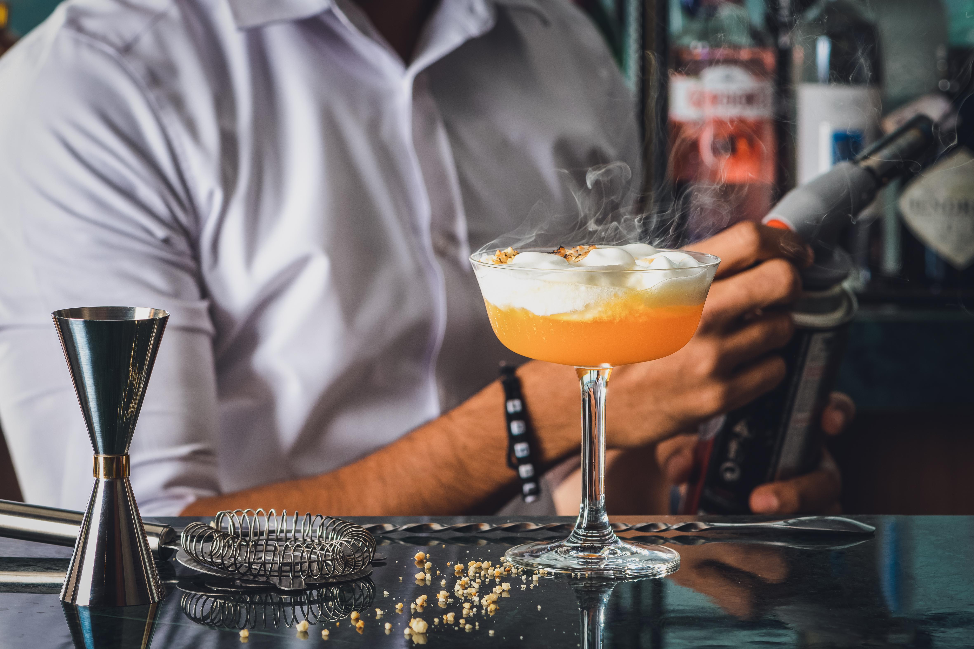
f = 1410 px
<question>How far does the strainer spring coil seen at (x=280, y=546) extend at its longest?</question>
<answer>7.7 cm</answer>
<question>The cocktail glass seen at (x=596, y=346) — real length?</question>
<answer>12.7 cm</answer>
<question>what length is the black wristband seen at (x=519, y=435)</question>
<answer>7.9 cm</answer>
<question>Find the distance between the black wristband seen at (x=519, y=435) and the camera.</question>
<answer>80.3 cm</answer>
